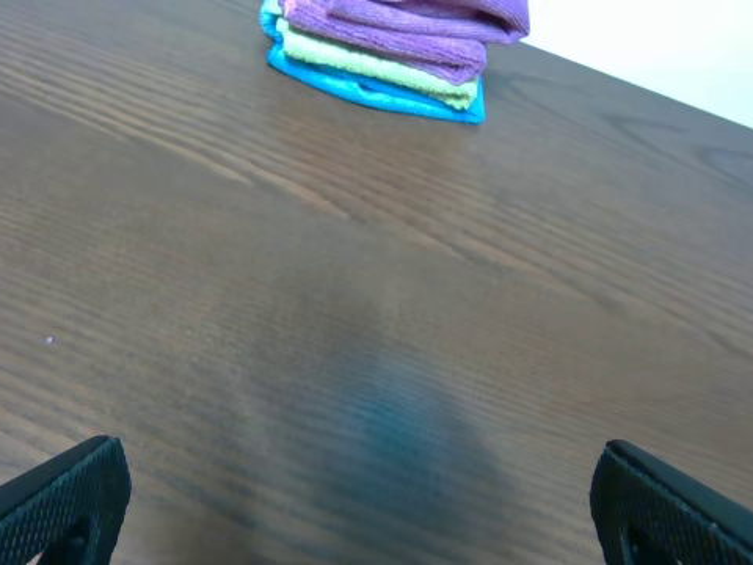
The green cloth near (311,49) lies to the gripper's left.
Ignoring sideways offset, the green cloth near (311,49) is ahead of the fingertips along the approach axis by 32.2 cm.
Distance from the claw tips to the blue cloth near (367,91) is estimated at 33.4 cm.
The TCP must translate sideways to align with the purple cloth near (433,33), by 5.5 cm right.
The forward distance from the fingertips along the approach axis to the purple cloth near (433,33) is 32.2 cm.
